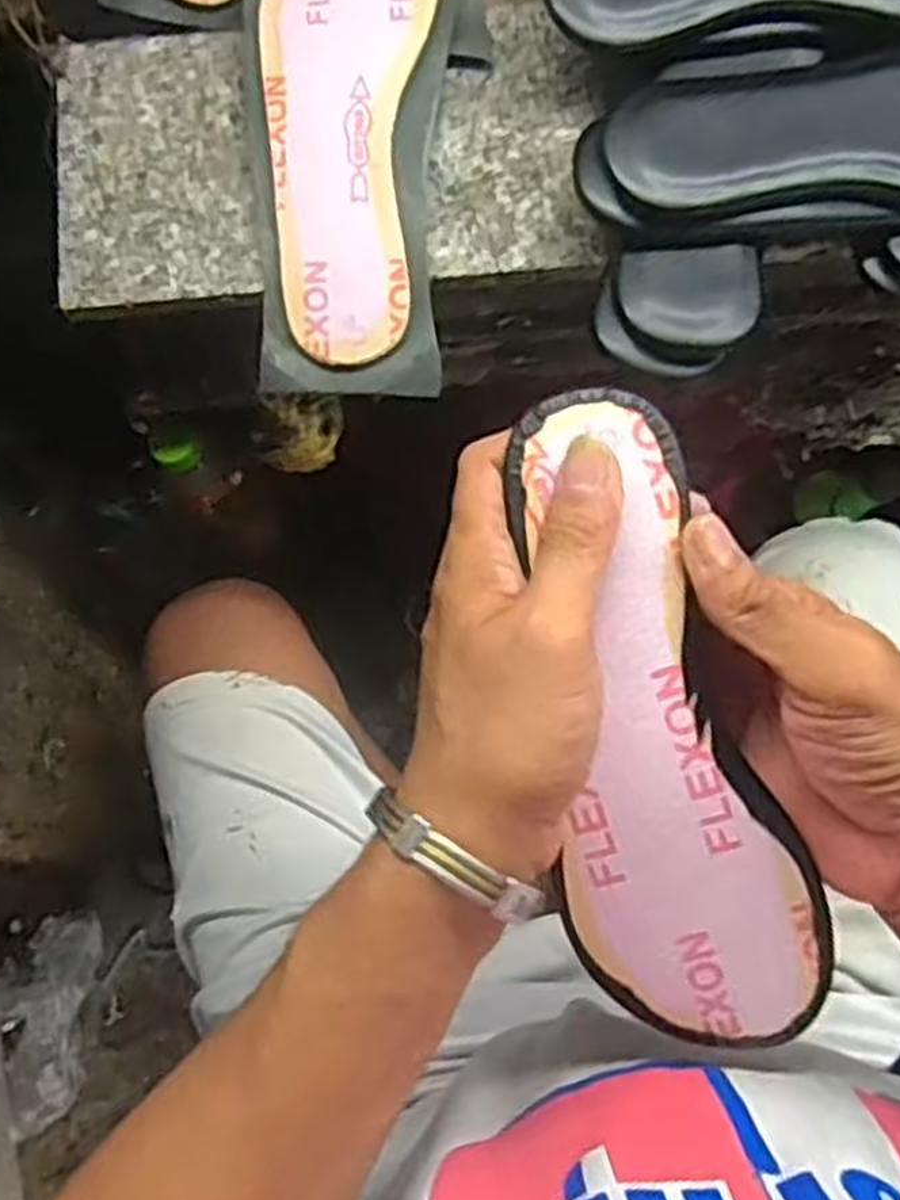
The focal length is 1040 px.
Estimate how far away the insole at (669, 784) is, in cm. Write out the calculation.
Edge pixels: (535, 405), (744, 1048)
Actual size: about 23.5 cm
Apparent size = sqrt((744 - 535)^2 + (1048 - 405)^2) = 676 px
Distance = focal length * actual size / apparent size = 1040 * 23.5 / 676 = 36.2 cm
